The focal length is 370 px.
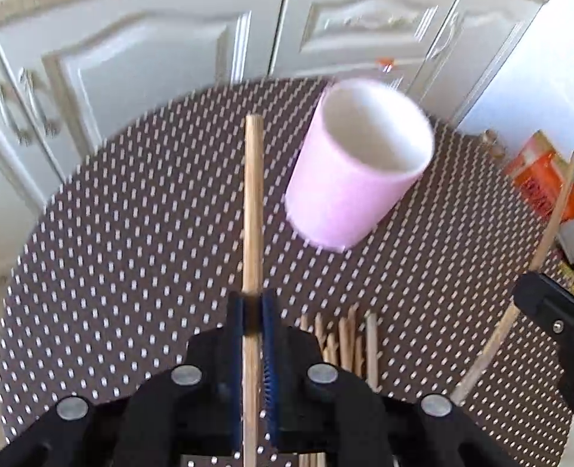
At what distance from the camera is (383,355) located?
10.60 inches

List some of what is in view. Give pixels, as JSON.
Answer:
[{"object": "single wooden chopstick", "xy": [252, 203]}]

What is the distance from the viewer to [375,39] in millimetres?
615

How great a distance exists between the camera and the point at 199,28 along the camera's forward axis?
44.4 cm

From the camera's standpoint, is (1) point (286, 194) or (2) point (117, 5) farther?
(2) point (117, 5)

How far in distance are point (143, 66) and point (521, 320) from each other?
57.2 cm

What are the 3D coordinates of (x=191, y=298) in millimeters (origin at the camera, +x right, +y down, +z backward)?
(-69, 48, -258)

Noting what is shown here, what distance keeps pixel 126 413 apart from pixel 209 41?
52.5 centimetres

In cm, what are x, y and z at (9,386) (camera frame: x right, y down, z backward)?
(-19.9, 11.9, -19.6)

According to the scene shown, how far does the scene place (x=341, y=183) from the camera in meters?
0.219

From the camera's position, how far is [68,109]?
1.500 feet

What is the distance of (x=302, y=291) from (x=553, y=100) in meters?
1.005

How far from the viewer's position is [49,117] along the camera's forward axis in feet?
1.462

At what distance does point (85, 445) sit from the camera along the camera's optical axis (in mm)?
51

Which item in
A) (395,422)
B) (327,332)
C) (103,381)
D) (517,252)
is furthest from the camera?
(517,252)

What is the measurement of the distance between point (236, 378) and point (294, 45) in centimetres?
58.6

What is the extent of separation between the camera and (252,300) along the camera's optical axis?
0.113 meters

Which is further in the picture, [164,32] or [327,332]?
[164,32]
